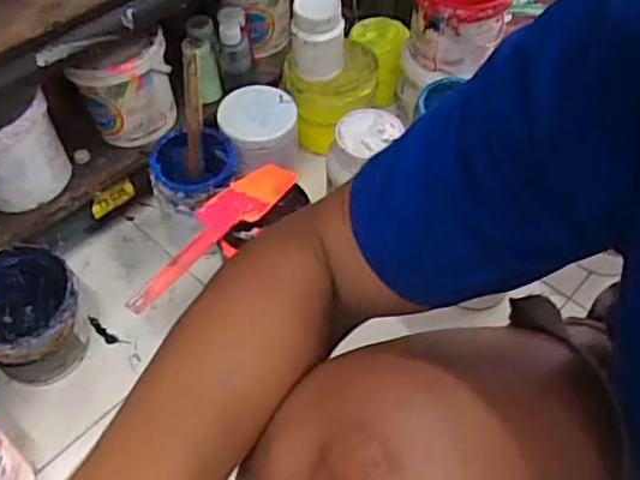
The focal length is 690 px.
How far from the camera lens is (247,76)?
2.964ft

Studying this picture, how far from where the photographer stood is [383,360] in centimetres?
32.1

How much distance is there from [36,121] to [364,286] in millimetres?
561

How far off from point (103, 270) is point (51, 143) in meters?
0.180

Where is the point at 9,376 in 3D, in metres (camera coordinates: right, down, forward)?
(-0.360, 0.158, 0.783)

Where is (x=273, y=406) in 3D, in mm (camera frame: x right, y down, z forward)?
(-22, 78, 320)

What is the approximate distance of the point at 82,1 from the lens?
2.182 feet

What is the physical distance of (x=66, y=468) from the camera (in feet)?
2.415

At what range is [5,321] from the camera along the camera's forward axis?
0.819 m

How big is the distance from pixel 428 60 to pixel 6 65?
0.523m

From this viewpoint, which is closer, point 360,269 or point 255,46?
point 360,269

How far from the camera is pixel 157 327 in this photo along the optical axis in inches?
32.68

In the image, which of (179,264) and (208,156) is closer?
(179,264)

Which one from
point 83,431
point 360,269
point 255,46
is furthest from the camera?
point 255,46

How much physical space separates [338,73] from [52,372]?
519 mm

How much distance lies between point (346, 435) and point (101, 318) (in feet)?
2.087

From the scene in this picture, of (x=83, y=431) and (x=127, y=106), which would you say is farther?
(x=127, y=106)

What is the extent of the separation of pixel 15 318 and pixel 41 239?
104 millimetres

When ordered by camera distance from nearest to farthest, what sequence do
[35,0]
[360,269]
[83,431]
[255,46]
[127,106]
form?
1. [360,269]
2. [35,0]
3. [83,431]
4. [127,106]
5. [255,46]

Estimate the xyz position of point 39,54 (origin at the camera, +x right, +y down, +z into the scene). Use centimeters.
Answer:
(-27.4, -18.1, 66.0)

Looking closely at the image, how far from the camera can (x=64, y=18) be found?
0.662m

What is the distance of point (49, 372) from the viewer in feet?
2.580

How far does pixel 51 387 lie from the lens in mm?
790
